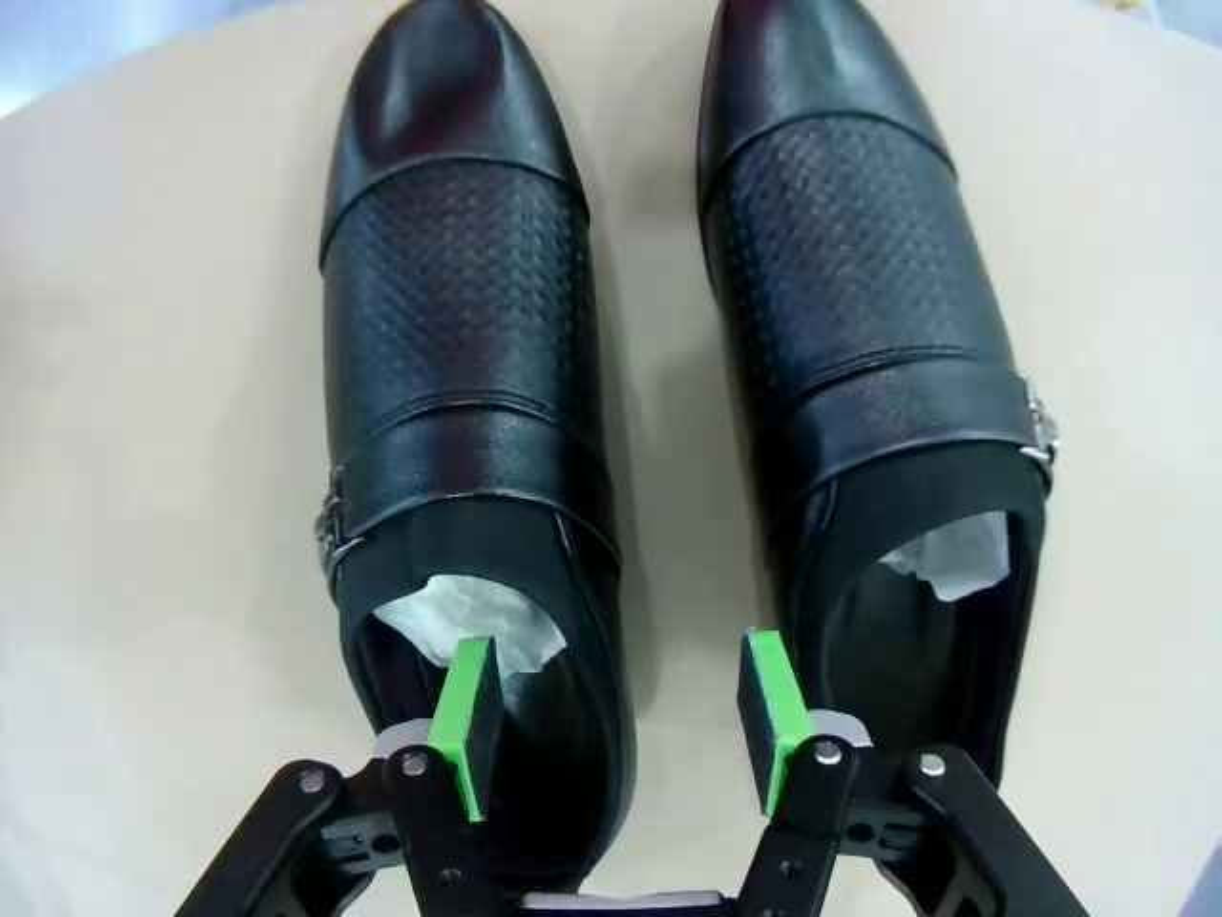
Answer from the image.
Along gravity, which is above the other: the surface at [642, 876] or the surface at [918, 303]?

surface at [918, 303]

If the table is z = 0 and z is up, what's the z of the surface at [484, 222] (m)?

0.051

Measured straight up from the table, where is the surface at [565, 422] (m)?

0.065

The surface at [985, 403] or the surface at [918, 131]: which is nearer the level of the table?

surface at [918, 131]

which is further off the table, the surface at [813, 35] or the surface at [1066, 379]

surface at [813, 35]

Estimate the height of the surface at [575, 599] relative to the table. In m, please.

0.092

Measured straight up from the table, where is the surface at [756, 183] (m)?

0.045

